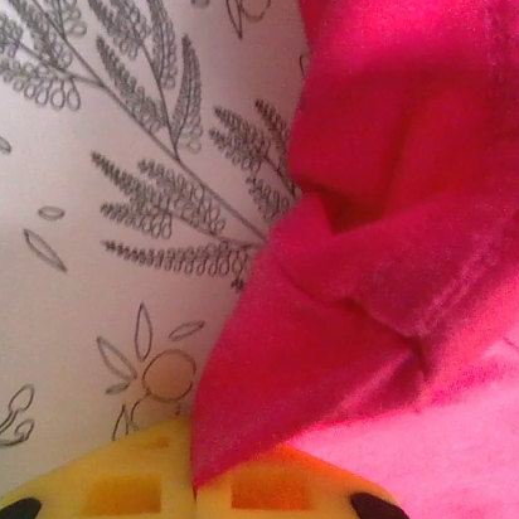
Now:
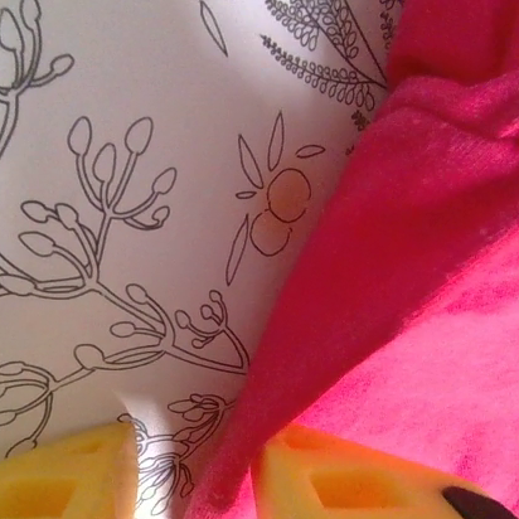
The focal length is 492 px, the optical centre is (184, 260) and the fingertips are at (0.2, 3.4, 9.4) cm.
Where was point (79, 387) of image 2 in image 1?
out of view
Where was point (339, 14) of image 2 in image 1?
[194, 195]
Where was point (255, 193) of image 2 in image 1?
[128, 384]
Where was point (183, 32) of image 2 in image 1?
[11, 264]
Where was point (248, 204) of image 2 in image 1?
[123, 396]
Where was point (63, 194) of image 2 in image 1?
out of view
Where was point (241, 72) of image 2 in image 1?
[87, 281]
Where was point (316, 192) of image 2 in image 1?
[202, 363]
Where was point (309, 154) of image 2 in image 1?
[185, 333]
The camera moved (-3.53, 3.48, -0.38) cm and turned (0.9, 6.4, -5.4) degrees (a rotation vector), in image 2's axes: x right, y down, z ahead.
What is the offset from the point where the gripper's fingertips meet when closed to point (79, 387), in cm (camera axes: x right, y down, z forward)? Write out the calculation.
In image 1: out of view, so can't triangulate
Depth by eye ≈ 8.5 cm
Right of the camera = (x − centre x) × depth ÷ focal length = (79 − 184) × 8.5 ÷ 492 = -1.8 cm
Down from the camera = (y − centre y) × depth ÷ focal length = (387 − 260) × 8.5 ÷ 492 = 2.2 cm
From the fingertips = (right, down, depth) − fingertips = (-1.8, 2.2, 8.5) − (0.2, 3.4, 9.4) = (-2.0, -1.2, -0.9) cm
Between the fingers? maybe
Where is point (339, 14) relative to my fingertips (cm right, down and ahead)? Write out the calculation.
In image 1: (194, 195)
Lens distortion: small
With the camera's turn undone = (194, 195) rotated by (-0.9, -6.4, 5.4) degrees = (145, 201)
Shift in x = 145 − 339 = -194 px
Pixels from centre = 145 − 184 = -39 px
Depth = (focal length × move right − pixels from centre × move ahead) ÷ shift = (492 × (-3.53) − (-39) × (-0.38)) ÷ (-194) = (-1736.76 − 14.82) ÷ (-194) = -1751.58 ÷ (-194) = 9.0 cm
Right of the camera = (x − centre x) × depth ÷ focal length = (339 − 184) × 9.0 ÷ 492 = 2.8 cm
Down from the camera = (y − centre y) × depth ÷ focal length = (14 − 260) × 9.0 ÷ 492 = -4.5 cm
From the fingertips = (right, down, depth) − fingertips = (2.8, -4.5, 9.0) − (0.2, 3.4, 9.4) = (2.6, -7.9, -0.4) cm
Between the fingers? no
